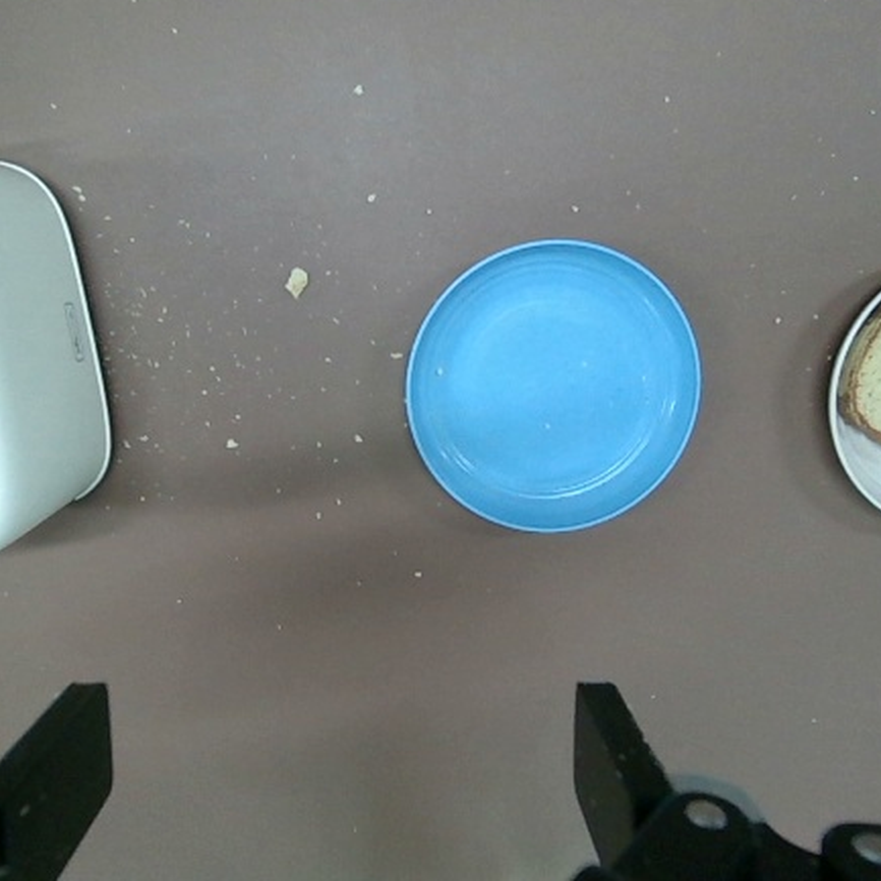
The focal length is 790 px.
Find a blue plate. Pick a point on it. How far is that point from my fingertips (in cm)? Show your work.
Where the fingertips would meet: at (345, 699), depth ≈ 16.4 cm
Blue plate: at (556, 383), depth ≈ 54.8 cm
Forward = object depth - fingertip depth = 54.8 - 16.4 = 38.4 cm
Right of the fingertips ≈ 12.2 cm
Down from the fingertips ≈ -7.5 cm
Straight-line distance = sqrt(forward^2 + right^2 + down^2) = sqrt(38.4^2 + 12.2^2 + (-7.5)^2) = 41.0 cm
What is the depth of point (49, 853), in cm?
12.4
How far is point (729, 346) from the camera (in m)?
0.55
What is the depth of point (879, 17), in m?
0.51
